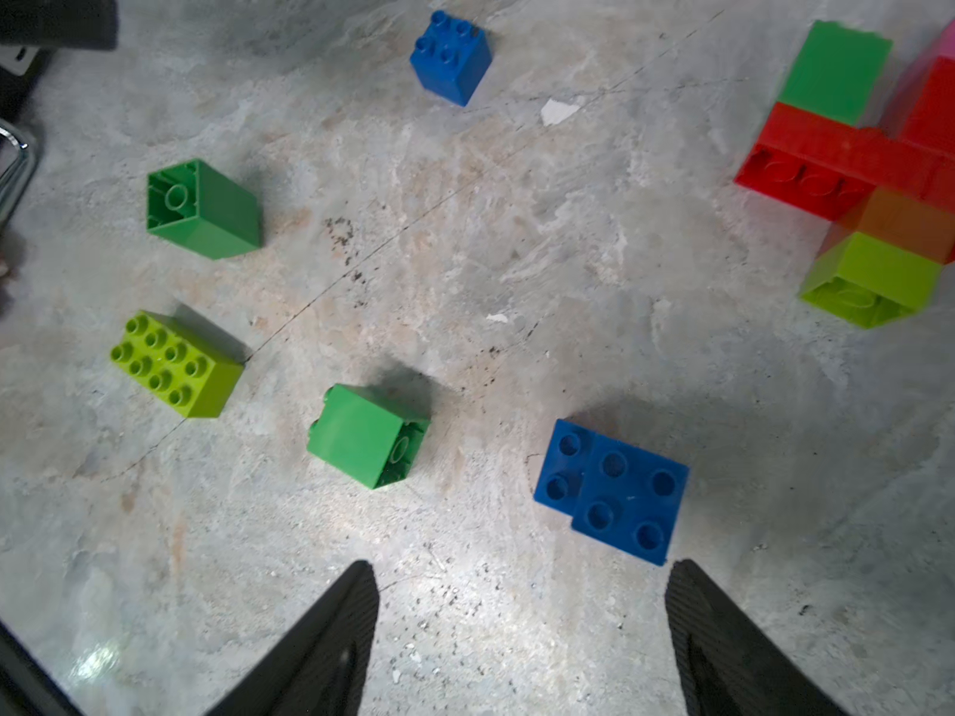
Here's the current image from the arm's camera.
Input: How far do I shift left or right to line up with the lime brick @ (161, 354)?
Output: left: 8 inches
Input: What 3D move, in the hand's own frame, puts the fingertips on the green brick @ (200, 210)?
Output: left: 6 inches, up: 2 inches, forward: 6 inches
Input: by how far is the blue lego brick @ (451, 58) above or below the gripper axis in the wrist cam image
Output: up: 5 inches
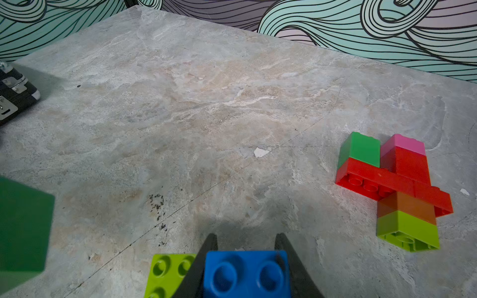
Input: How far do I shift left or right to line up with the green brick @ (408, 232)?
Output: right: 6 inches
